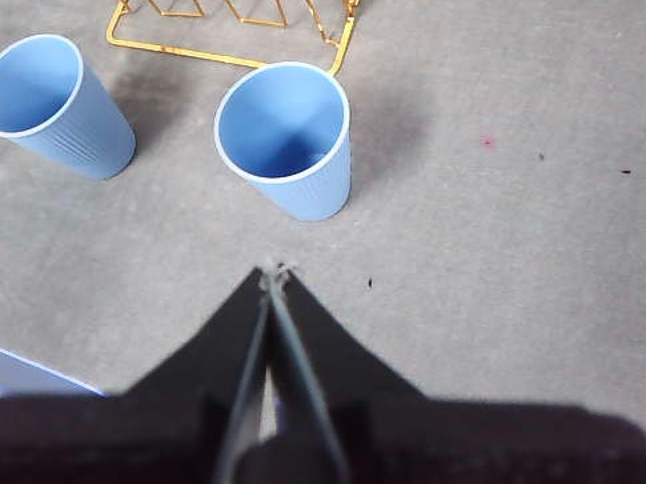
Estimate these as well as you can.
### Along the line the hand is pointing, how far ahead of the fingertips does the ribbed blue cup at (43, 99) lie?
35.7 cm

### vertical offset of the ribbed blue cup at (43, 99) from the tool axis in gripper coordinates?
down: 5.2 cm

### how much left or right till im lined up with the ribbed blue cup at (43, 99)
left: 18.4 cm

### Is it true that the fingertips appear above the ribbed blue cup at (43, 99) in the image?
no

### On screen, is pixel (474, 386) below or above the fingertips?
below

